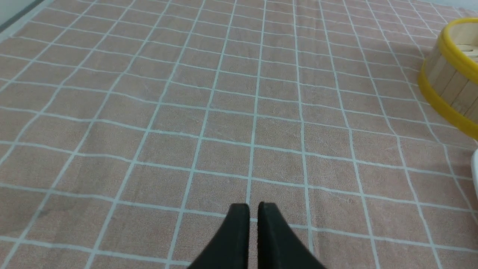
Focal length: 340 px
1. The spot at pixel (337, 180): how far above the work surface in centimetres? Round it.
0 cm
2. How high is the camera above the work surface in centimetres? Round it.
21 cm
